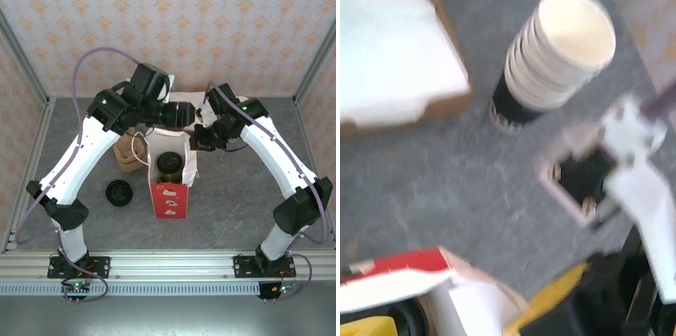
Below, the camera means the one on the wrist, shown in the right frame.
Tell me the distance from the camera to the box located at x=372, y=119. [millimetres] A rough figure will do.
around 409 millimetres
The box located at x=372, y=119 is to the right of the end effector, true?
no
